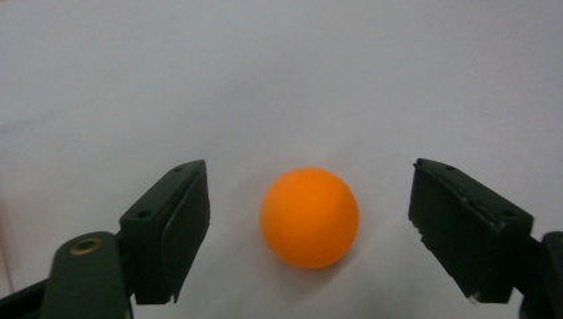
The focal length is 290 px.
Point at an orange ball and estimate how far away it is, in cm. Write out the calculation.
Position in the image: (310, 218)
Edges: (309, 168), (309, 267)
Span in pixels = 267 - 168 = 99 px
Real span ~ 3.8 cm
Distance = focal length * real span / span in pixels = 290 * 3.8 / 99 = 11.1 cm
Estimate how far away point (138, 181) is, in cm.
14.6
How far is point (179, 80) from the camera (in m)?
0.18
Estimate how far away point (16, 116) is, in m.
0.16
